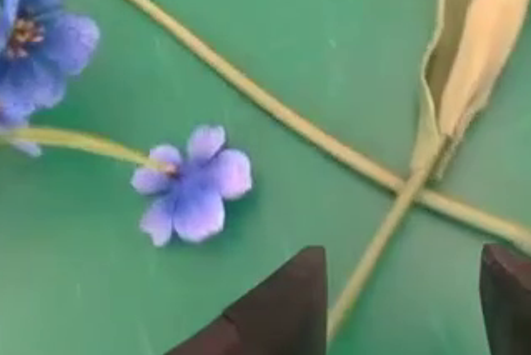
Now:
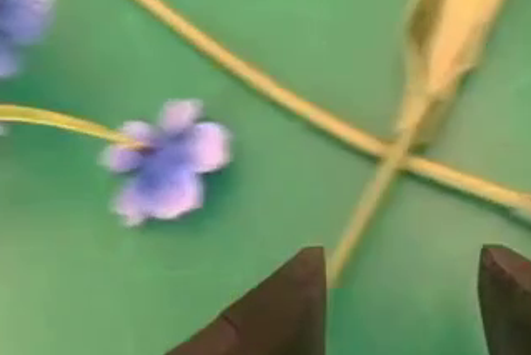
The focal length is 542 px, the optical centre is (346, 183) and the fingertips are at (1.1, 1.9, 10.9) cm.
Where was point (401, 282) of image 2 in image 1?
[410, 307]
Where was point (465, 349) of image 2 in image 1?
out of view
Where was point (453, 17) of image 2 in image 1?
[466, 61]
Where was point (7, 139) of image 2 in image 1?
[42, 161]
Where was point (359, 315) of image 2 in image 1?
[367, 334]
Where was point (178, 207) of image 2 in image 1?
[202, 229]
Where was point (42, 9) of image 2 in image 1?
[89, 42]
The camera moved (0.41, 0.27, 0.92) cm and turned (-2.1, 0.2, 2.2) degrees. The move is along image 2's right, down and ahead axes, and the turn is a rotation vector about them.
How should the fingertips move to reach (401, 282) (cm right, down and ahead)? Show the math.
Same point in image 1: (410, 307)
Lens distortion: small
Corrected for the turn = (410, 307) rotated by (2.1, -0.2, -2.2) degrees = (412, 284)
Shift in x = 412 - 401 = 11 px
Pixels from centre = 412 - 346 = 66 px
Depth = (focal length * move right - pixels from centre * move ahead) / shift = (542 * 0.41 - 66 * 0.92) / 11 = (222.22 - 60.72) / 11 = 161.5 / 11 = 14.7 cm
Right of the camera = (x - centre x) * depth / focal length = (401 - 346) * 14.7 / 542 = 1.5 cm
Down from the camera = (y - centre y) * depth / focal length = (282 - 183) * 14.7 / 542 = 2.7 cm
Offset = (right, down, depth) - fingertips = (1.5, 2.7, 14.7) - (1.1, 1.9, 10.9) = (0.4, 0.8, 3.8) cm
Between the fingers? no
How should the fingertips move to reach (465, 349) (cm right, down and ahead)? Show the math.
Same point in image 1: out of view, so can't triangulate
Depth by eye: about 13.1 cm
Right of the camera = (x - centre x) * depth / focal length = (465 - 346) * 13.1 / 542 = 2.9 cm
Down from the camera = (y - centre y) * depth / focal length = (349 - 183) * 13.1 / 542 = 4.0 cm
Offset = (right, down, depth) - fingertips = (2.9, 4.0, 13.1) - (1.1, 1.9, 10.9) = (1.8, 2.1, 2.2) cm
Between the fingers? no
